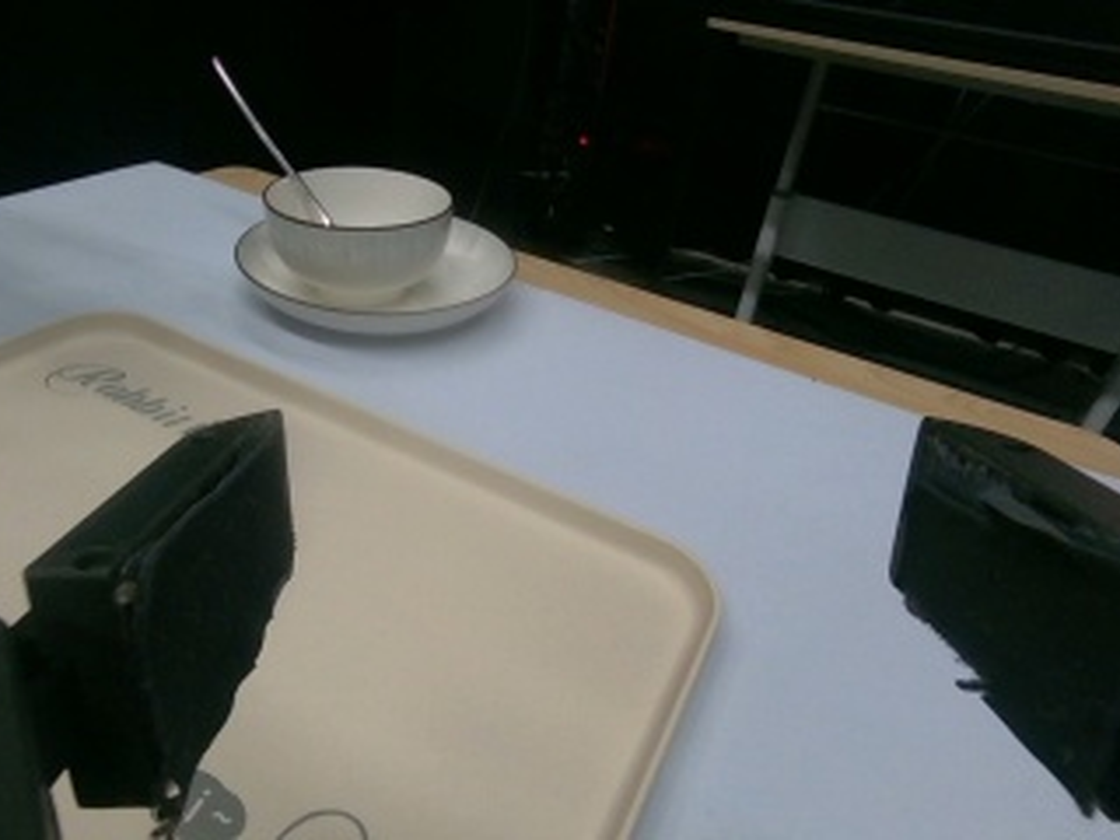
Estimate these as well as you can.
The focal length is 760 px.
> How much jaw opening does the bowl require?
The true width of the bowl is 10.1 cm.
> From this vantage point, how far off is the bowl?
The range from the camera to the bowl is 43.5 cm.
